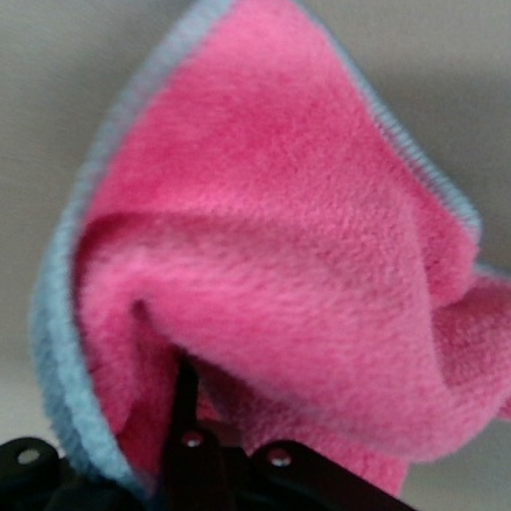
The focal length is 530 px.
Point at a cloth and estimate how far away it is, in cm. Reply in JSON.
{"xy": [314, 273], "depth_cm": 12.9}
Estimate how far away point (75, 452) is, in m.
0.107
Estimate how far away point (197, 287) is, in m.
0.123
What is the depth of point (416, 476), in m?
0.197
